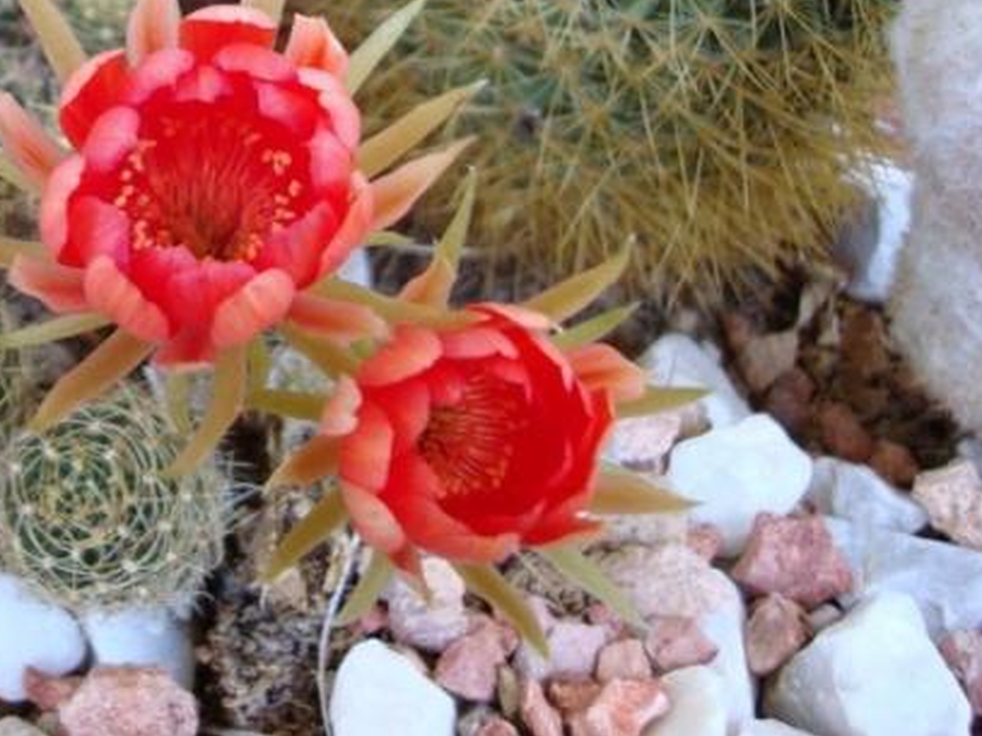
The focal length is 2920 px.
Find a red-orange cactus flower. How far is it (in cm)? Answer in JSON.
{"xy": [201, 179], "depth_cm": 31.3}
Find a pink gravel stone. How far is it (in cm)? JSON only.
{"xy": [792, 561], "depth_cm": 39.2}
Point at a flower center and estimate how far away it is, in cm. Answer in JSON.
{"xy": [211, 184], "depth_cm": 31.3}
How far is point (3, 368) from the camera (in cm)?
37.7
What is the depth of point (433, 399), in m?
0.302
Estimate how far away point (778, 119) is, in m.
0.409
